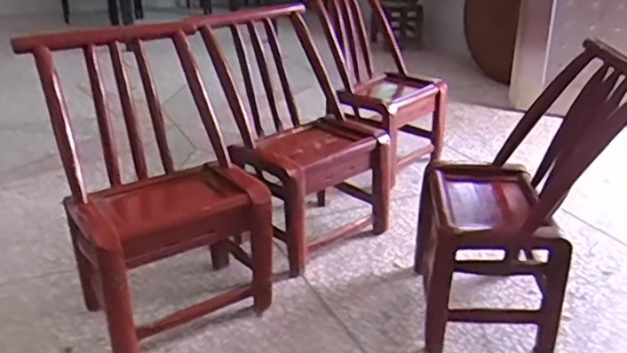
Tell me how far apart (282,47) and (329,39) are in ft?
1.498

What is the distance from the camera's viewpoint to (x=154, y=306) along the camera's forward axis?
156.2 cm

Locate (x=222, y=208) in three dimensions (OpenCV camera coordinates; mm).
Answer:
(-206, 74, 1427)

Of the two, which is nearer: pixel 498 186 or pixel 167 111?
pixel 498 186

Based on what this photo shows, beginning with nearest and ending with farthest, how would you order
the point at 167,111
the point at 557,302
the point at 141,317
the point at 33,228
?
1. the point at 557,302
2. the point at 141,317
3. the point at 33,228
4. the point at 167,111

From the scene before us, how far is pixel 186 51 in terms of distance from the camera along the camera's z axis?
1633 millimetres

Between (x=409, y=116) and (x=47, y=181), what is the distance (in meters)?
1.413

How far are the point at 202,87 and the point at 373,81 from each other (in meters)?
1.144

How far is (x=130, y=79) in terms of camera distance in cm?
156.7

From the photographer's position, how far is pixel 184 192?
1567 mm

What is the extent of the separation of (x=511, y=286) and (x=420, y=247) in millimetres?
267

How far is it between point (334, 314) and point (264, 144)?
520mm

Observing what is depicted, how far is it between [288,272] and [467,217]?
1.875 feet

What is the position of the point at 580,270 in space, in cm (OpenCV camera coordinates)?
(75.7, 26.9, 171.1)

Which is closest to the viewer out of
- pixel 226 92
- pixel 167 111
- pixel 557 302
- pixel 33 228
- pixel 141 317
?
pixel 557 302

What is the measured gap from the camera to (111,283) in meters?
1.310

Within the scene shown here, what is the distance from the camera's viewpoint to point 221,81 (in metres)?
1.752

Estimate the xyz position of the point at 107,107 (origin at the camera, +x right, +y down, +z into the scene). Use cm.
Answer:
(-49.3, -16.6, 152.5)

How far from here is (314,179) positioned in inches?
65.39

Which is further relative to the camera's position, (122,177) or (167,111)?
(167,111)

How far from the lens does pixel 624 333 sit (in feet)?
4.810

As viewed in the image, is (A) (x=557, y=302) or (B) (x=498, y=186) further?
(B) (x=498, y=186)

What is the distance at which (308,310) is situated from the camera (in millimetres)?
1567
